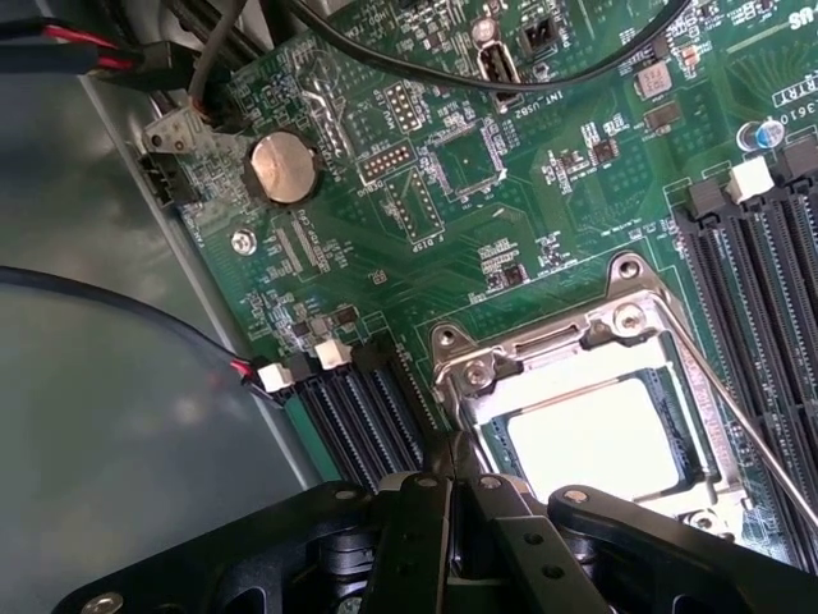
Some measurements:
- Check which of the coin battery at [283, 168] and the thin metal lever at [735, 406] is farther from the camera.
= coin battery
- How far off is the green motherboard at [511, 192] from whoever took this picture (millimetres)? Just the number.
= 143
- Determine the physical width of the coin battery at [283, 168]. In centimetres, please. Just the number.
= 2.0
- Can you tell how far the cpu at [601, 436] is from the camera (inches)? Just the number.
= 5.9
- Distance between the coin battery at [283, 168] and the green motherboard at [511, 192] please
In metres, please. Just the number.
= 0.067
